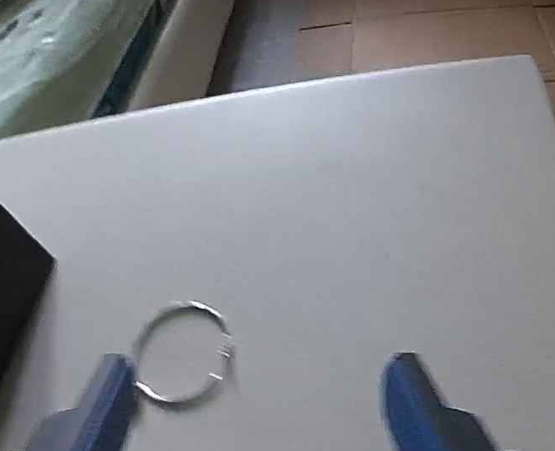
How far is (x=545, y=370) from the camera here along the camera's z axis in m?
0.175

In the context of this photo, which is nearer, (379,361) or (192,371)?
(379,361)

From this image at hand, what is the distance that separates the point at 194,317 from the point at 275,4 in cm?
118.3

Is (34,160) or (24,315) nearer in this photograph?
(24,315)

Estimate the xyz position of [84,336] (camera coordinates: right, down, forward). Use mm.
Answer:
(-100, 58, 253)

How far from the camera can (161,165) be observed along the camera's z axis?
0.313 meters

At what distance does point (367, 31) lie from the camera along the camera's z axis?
107.6 cm

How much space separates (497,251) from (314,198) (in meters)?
0.095

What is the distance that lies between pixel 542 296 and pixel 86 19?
58.7 cm

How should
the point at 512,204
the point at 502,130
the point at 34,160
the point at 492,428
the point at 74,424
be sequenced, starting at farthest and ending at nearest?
the point at 34,160, the point at 502,130, the point at 512,204, the point at 492,428, the point at 74,424

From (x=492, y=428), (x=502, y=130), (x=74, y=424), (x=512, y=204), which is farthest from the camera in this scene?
(x=502, y=130)

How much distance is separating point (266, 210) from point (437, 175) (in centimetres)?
8.8

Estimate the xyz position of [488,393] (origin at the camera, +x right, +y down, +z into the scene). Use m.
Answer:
(0.080, 0.063, 0.179)

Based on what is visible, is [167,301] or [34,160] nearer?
[167,301]

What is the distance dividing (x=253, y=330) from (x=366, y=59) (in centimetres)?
90.1

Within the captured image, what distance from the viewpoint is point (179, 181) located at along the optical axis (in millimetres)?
301

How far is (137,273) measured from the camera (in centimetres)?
26.8

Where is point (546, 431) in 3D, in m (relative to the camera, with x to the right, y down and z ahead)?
(0.099, 0.074, 0.162)

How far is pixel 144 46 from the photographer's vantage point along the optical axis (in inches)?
29.90

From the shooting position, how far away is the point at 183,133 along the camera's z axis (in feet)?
1.067

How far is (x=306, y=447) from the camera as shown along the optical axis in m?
0.190

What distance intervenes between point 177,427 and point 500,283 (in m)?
0.150

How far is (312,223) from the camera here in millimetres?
254
